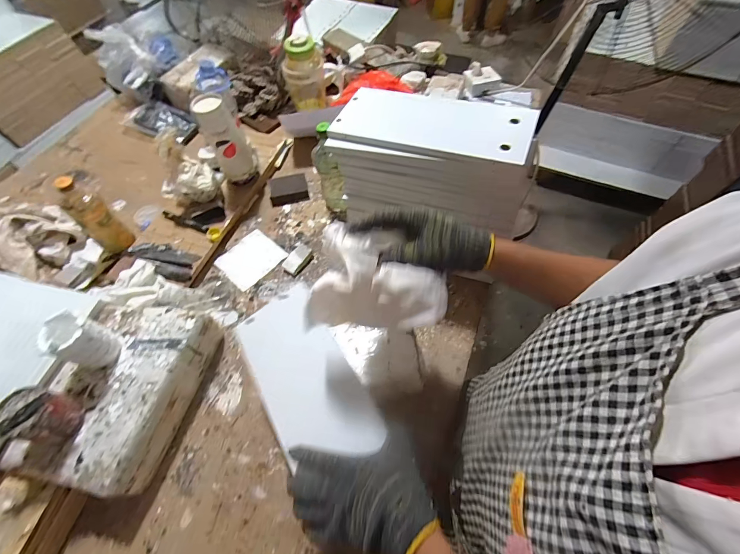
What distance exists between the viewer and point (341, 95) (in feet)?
3.25

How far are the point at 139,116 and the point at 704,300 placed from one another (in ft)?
4.28

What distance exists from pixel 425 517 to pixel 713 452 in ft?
0.84

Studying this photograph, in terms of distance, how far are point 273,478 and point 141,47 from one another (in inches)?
47.33

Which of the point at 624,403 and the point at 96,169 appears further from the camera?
the point at 96,169

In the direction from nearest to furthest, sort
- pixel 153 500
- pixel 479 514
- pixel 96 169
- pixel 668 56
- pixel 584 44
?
pixel 479 514
pixel 153 500
pixel 96 169
pixel 584 44
pixel 668 56

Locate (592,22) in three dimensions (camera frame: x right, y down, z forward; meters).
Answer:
(0.662, -0.755, 1.022)

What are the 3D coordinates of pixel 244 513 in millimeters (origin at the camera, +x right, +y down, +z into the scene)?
(-189, 356, 517)

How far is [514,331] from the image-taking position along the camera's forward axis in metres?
1.42

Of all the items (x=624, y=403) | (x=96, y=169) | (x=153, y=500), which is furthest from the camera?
(x=96, y=169)

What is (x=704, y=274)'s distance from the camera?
0.21m

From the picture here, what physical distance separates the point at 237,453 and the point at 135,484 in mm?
142

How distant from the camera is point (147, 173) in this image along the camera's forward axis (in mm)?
929

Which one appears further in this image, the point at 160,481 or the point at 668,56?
the point at 668,56

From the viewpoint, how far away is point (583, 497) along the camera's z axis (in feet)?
0.64

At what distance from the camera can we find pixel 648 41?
4.642ft

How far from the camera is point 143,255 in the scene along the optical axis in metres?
0.76

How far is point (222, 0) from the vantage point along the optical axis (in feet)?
3.50

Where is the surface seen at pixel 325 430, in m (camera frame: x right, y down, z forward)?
(-0.056, 0.193, 0.433)

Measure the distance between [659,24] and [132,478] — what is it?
2171 millimetres

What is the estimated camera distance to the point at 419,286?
379mm

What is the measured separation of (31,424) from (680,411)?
0.67 m

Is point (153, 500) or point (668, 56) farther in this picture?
point (668, 56)
